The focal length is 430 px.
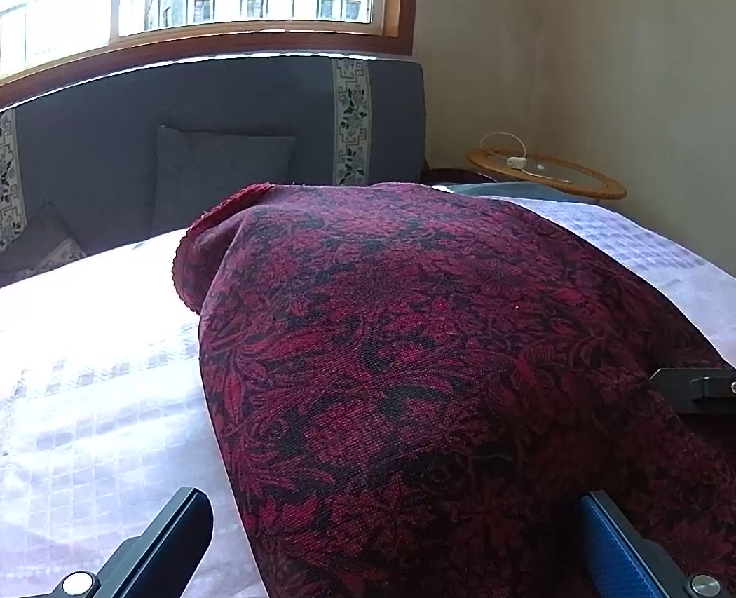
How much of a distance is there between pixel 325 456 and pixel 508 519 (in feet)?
0.15

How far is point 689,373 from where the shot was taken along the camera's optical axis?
0.14 metres

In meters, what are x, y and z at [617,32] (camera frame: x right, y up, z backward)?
(0.882, 1.031, -1.169)

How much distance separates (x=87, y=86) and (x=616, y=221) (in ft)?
3.89

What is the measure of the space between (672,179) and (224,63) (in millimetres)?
1417

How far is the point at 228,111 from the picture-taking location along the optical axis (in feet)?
3.29

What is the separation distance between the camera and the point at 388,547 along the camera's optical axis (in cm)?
7.8

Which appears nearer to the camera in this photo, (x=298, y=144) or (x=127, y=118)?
(x=127, y=118)

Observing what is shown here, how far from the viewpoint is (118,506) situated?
5.69 inches

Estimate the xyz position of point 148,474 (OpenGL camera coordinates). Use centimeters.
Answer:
(-9.8, -7.4, -16.1)

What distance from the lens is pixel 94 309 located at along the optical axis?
281mm

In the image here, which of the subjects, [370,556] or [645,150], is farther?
[645,150]

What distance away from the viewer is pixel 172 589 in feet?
0.24

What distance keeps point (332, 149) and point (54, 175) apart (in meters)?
0.76

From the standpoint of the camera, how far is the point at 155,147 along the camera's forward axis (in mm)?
949

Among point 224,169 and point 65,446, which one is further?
point 224,169

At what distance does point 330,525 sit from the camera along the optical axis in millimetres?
81
